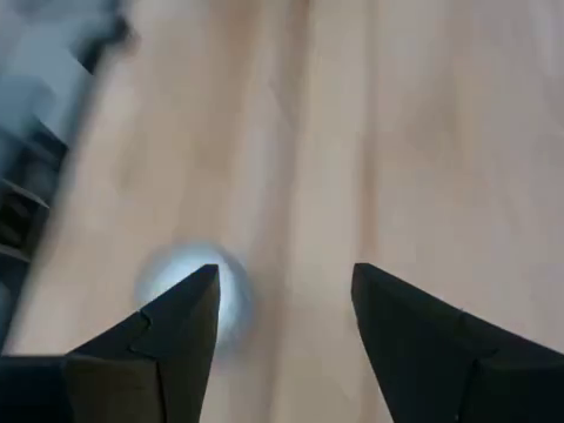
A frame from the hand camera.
point (463, 172) vs point (260, 149) closest ... point (463, 172)
point (427, 371) vs point (497, 47) closest ... point (427, 371)
point (270, 176) vs point (165, 349) closest ... point (165, 349)
range to point (236, 302) ... 8.7 inches
measured distance point (260, 149) to point (497, 47) ... 6.4 inches
point (427, 371) ↔ point (270, 176) distance ... 7.4 inches
